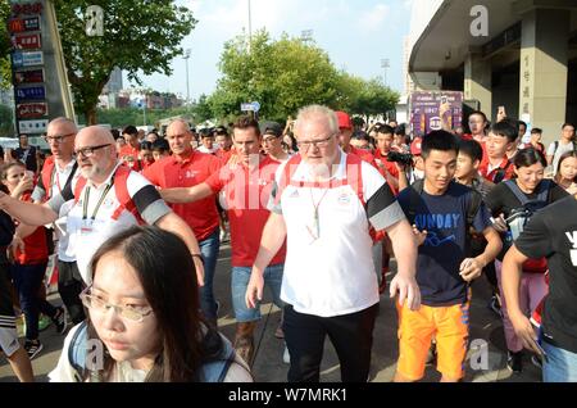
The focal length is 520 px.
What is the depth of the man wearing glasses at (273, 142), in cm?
460.2
